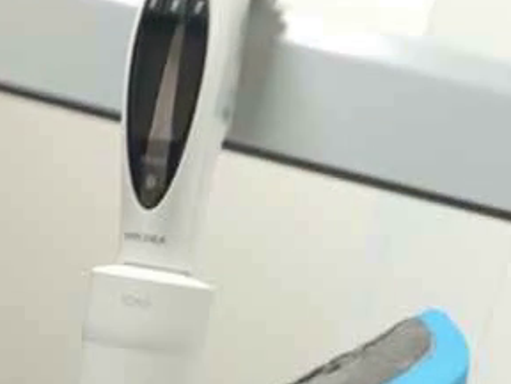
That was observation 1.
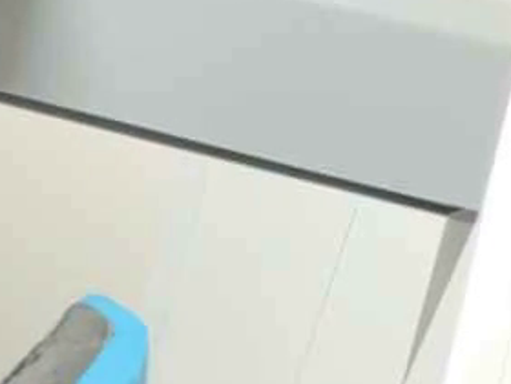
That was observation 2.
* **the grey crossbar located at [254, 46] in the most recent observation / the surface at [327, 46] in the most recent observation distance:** 17 mm
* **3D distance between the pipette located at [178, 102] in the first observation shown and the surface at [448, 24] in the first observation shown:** 300 mm
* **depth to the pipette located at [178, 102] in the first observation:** 238 mm
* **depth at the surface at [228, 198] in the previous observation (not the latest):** 996 mm
